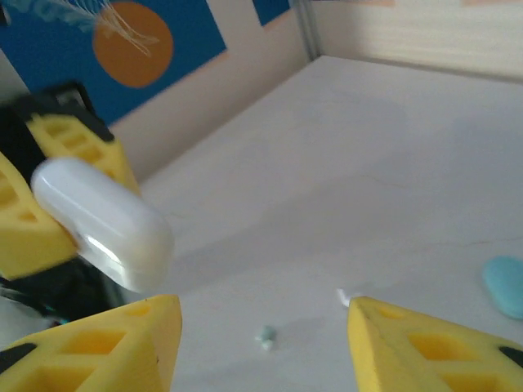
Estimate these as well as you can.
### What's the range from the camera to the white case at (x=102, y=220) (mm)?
Approx. 107 mm.

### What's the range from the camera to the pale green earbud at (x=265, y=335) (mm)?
Approx. 378 mm.

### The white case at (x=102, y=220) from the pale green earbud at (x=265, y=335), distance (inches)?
Approx. 12.6 in.

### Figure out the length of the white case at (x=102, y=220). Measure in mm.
Approx. 59 mm.

